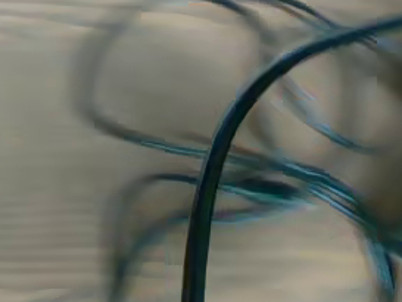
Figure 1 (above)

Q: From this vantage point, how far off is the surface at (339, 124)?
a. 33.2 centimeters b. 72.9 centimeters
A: a
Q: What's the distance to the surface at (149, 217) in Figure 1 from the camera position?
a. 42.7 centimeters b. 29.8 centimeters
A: b
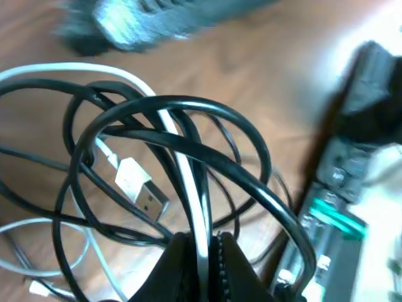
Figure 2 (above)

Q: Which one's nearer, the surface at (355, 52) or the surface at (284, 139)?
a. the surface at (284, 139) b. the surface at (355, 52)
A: a
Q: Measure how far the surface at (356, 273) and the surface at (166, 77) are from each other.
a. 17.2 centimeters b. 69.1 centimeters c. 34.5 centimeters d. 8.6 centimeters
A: c
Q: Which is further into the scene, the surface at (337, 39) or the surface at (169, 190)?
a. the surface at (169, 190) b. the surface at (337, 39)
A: b
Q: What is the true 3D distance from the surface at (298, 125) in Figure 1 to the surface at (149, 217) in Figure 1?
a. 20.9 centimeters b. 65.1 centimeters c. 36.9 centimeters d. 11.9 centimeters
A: d
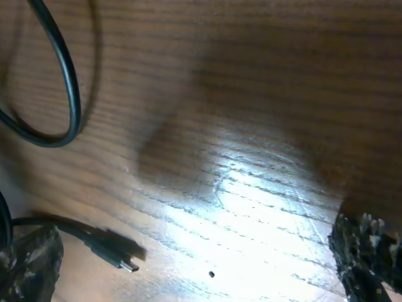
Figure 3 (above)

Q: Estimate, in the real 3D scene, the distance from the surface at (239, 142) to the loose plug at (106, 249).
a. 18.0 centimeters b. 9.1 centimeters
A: b
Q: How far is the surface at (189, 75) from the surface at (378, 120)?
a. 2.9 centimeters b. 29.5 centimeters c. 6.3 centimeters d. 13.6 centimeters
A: c
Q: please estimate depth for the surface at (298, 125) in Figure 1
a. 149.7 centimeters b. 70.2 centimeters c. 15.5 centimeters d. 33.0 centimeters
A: d
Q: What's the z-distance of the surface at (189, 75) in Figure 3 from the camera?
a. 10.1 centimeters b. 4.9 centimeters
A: a
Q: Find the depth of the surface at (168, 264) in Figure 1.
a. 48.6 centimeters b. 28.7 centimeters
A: b
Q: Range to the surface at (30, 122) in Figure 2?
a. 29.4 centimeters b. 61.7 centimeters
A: a
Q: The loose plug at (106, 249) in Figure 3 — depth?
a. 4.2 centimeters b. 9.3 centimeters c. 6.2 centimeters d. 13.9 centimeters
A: d
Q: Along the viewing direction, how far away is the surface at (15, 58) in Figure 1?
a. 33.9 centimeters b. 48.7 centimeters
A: a
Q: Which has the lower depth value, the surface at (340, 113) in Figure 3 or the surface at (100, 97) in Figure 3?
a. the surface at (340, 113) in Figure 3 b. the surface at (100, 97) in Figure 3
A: a
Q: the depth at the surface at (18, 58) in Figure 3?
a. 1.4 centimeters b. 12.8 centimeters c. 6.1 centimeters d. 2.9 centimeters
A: b
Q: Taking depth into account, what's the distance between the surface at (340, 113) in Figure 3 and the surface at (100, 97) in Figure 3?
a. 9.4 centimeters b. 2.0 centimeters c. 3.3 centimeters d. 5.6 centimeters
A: a
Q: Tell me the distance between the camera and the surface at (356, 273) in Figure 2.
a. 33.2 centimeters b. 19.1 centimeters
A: a
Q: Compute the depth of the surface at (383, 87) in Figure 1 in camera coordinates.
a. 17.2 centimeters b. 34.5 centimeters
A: b
